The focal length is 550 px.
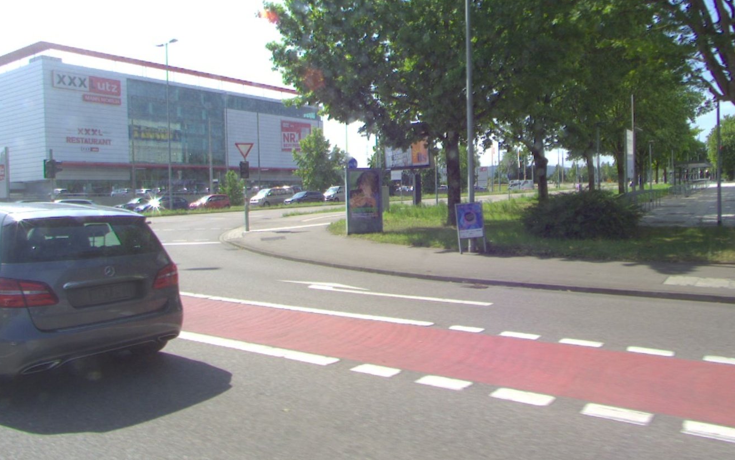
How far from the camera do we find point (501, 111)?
22115 millimetres

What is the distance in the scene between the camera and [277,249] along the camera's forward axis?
1699cm

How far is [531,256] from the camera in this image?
13.2 m

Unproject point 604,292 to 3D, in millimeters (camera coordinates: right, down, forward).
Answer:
(4078, 1030, 9167)

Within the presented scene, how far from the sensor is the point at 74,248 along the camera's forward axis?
15.1 ft

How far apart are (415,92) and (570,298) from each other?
1119cm

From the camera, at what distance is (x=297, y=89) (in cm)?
2294

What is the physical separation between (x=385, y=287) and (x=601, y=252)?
5690 mm

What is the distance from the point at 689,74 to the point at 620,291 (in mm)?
5125

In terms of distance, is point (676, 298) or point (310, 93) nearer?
point (676, 298)

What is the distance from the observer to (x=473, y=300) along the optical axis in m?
8.76

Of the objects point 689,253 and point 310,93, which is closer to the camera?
point 689,253

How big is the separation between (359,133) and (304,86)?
2.88m

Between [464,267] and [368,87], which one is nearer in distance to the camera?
[464,267]

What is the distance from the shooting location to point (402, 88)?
21.3 m

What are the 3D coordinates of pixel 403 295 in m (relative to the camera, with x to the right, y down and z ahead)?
(0.64, 1.08, 9.48)

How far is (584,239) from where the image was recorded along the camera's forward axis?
15.1 meters

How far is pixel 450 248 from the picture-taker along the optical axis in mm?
15135

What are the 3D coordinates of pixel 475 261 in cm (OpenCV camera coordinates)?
(257, 72, 1278)

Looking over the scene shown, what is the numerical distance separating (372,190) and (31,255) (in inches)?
651

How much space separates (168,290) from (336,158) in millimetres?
74670

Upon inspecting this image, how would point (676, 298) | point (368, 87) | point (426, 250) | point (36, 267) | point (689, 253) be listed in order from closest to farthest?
point (36, 267) → point (676, 298) → point (689, 253) → point (426, 250) → point (368, 87)

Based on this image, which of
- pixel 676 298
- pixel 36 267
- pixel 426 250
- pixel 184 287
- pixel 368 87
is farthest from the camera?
pixel 368 87
